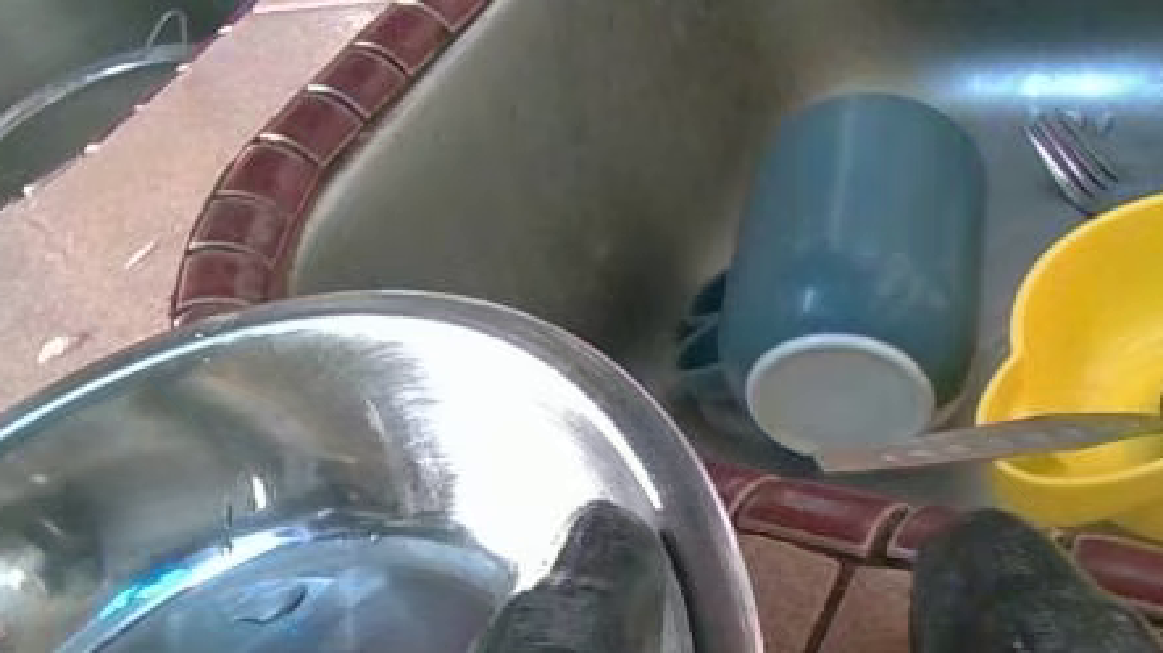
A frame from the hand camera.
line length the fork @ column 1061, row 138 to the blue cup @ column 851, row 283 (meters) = 0.153
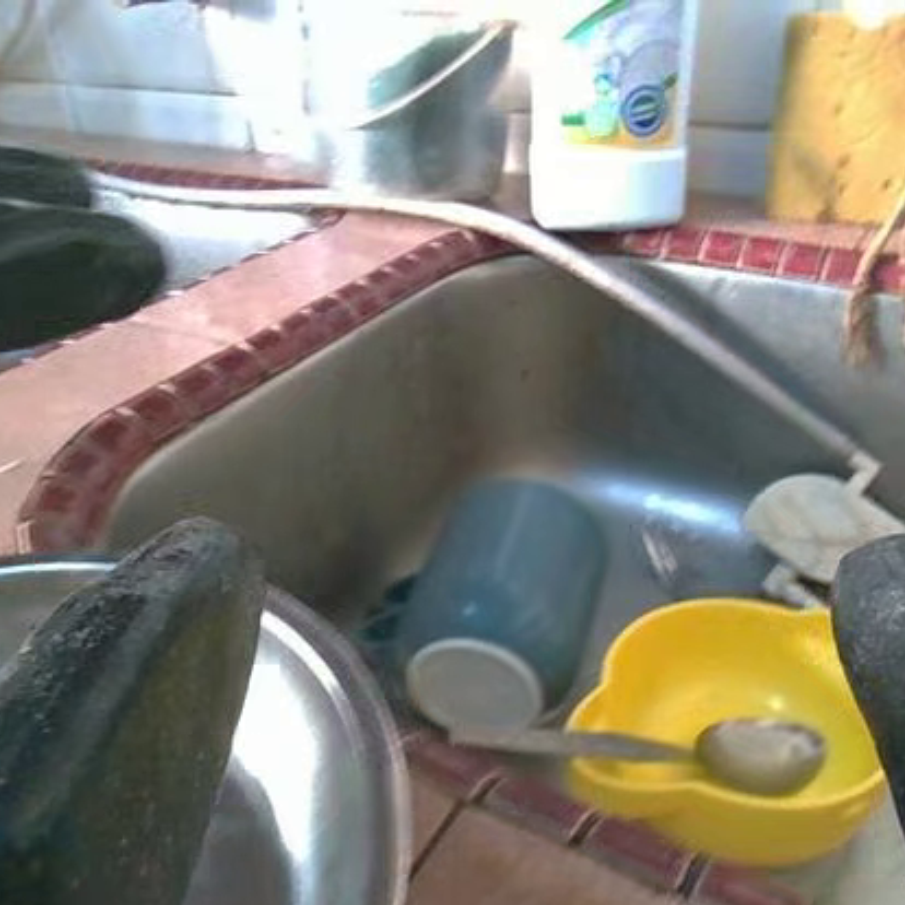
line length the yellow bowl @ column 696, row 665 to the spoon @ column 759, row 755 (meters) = 0.042
